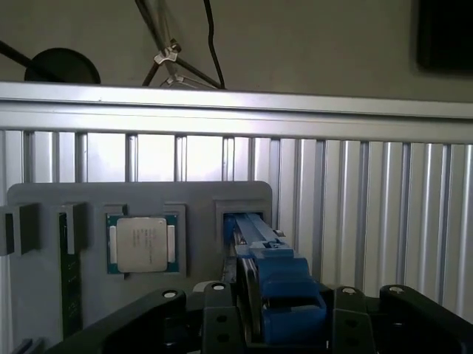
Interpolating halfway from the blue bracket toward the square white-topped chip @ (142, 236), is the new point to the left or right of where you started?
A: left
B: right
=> A
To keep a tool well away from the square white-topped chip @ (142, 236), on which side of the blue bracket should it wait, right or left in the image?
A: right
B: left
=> A
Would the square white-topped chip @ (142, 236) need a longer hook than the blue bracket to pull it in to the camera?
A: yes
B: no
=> A
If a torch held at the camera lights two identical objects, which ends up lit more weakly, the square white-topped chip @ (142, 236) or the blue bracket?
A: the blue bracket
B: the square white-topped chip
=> B
